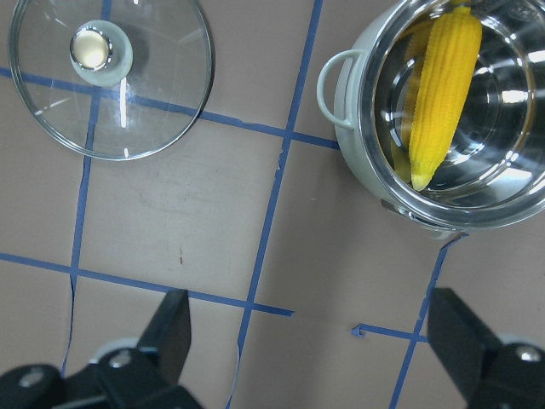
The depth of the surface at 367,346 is 22.0in.
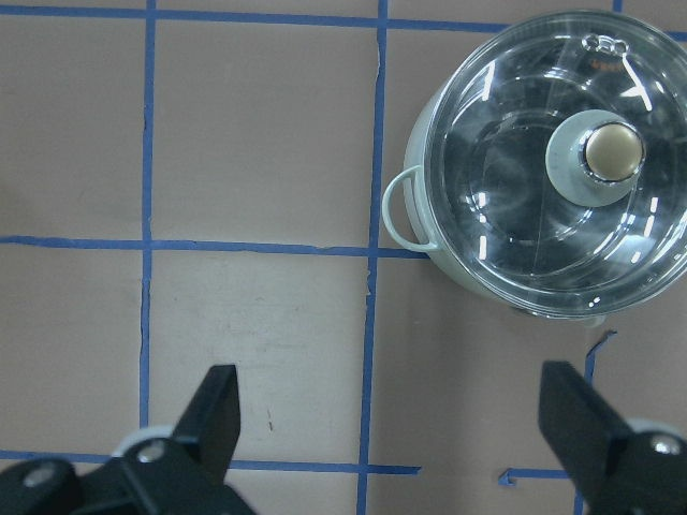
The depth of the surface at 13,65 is 20.3in.
